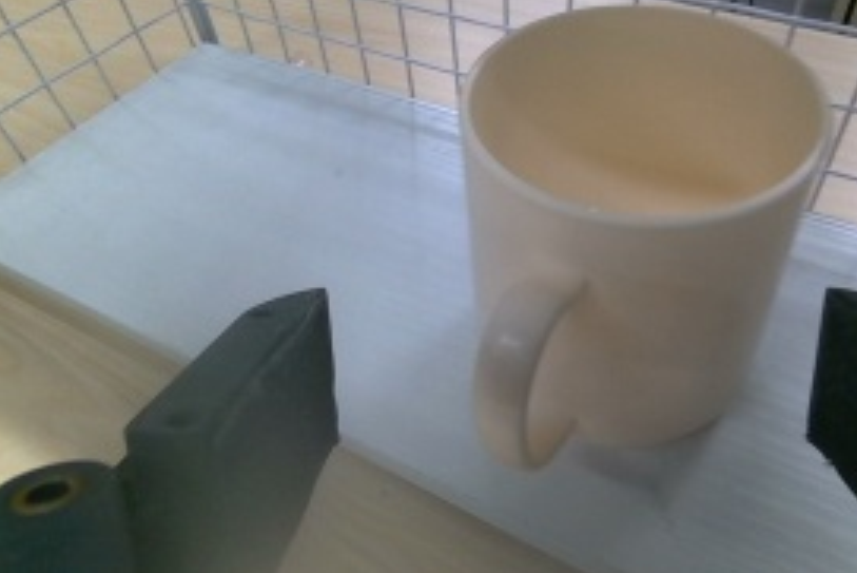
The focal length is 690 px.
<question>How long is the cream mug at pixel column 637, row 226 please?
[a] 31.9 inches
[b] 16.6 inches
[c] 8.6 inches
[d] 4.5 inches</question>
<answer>d</answer>
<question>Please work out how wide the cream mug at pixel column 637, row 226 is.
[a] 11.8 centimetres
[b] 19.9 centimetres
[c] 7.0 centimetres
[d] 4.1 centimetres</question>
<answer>c</answer>
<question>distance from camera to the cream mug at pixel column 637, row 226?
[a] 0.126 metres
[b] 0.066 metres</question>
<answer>a</answer>
